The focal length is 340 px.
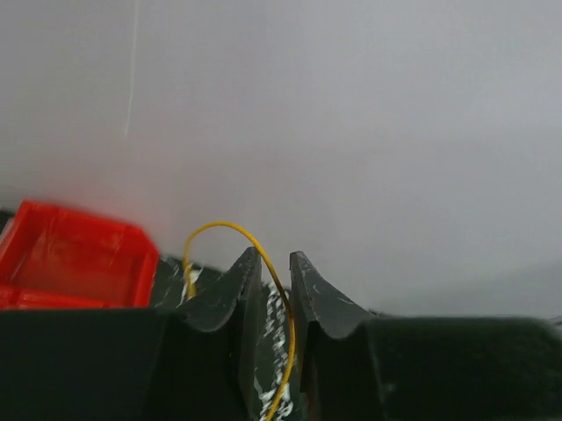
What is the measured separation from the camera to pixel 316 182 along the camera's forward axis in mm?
405

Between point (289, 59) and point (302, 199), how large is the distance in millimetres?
188

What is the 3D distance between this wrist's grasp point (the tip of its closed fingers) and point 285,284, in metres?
0.512

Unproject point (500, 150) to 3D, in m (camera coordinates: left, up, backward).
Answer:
(-0.232, 0.067, -0.359)

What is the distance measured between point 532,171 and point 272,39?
1.071 ft

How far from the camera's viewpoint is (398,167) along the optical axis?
0.382 metres

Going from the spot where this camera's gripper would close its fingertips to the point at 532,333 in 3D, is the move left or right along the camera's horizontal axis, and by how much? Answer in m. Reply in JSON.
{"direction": "right", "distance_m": 0.028}

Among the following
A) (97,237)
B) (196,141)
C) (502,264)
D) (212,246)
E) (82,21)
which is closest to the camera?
(82,21)

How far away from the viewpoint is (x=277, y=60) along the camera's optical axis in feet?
0.922

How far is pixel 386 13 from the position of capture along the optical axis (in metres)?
0.251

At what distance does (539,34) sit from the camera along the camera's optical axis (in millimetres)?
262

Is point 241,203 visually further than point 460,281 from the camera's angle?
No

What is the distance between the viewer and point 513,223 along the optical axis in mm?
470

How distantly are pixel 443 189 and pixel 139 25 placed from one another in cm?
36.0

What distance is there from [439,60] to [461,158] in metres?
0.130

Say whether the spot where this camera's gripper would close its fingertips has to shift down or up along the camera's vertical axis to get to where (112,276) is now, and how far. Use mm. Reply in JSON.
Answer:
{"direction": "down", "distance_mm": 73}

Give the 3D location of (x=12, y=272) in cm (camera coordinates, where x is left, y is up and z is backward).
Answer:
(33.8, -7.4, -42.4)

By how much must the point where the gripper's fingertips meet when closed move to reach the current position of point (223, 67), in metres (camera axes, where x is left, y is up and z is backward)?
(0.048, 0.142, -0.138)

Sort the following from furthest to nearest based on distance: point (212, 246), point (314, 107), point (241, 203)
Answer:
1. point (212, 246)
2. point (241, 203)
3. point (314, 107)

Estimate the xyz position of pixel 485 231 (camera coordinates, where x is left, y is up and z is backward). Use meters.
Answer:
(-0.291, -0.025, -0.487)

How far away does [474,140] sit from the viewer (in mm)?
348

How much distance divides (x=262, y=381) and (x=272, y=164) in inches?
14.05

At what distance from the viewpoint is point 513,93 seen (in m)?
0.303

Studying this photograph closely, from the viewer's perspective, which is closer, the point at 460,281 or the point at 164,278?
the point at 164,278

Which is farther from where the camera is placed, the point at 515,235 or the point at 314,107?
the point at 515,235

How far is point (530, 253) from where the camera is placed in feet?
1.767

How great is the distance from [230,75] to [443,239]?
1.275 ft
